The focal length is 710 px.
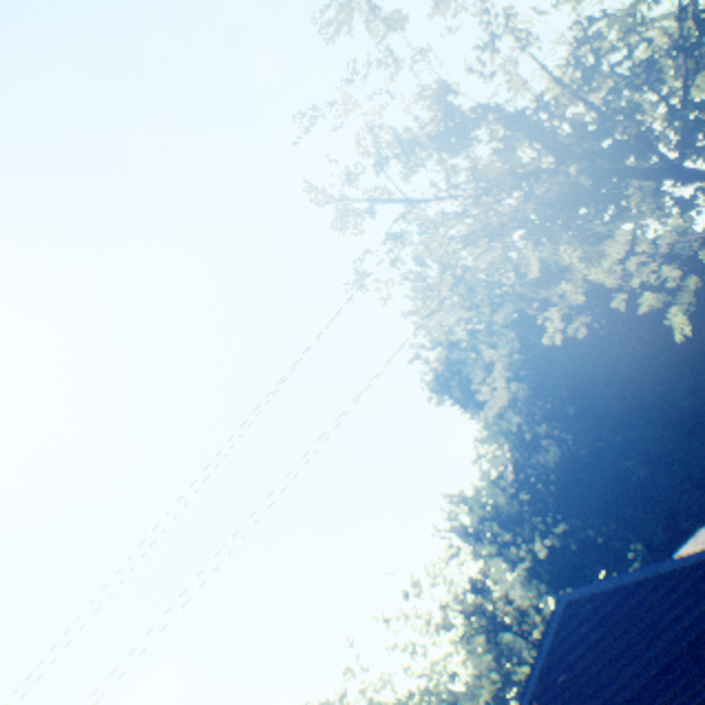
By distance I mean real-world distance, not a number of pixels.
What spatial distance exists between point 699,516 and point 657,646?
23577 millimetres

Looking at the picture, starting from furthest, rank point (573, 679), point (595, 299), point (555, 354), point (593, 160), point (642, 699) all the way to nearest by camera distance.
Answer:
point (595, 299), point (555, 354), point (642, 699), point (573, 679), point (593, 160)

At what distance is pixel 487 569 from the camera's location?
68482 millimetres

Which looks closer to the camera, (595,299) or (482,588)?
(595,299)

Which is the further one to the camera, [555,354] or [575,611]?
[555,354]

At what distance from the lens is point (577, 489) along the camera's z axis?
40109mm

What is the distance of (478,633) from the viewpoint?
2692 inches

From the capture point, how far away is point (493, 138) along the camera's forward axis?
20.1 meters

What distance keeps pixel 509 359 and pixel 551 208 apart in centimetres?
2054

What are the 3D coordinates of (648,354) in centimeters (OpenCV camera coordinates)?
(1714, -58, 4629)

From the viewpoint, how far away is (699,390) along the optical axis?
41.3 metres

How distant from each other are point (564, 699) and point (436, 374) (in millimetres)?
31274

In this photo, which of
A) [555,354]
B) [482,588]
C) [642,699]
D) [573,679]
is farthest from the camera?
[482,588]

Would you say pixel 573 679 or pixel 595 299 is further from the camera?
pixel 595 299

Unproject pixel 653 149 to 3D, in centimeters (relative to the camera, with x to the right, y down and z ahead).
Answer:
(752, -542, 1890)

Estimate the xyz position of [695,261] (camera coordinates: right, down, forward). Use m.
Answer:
(21.58, -6.58, 49.51)

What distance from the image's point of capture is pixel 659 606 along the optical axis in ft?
61.5

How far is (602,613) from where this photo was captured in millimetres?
19303

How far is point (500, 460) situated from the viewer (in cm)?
4390

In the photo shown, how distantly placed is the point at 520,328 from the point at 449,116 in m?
25.1

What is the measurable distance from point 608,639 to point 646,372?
88.4 ft

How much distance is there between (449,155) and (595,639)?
1247 cm

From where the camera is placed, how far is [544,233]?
19.2 metres
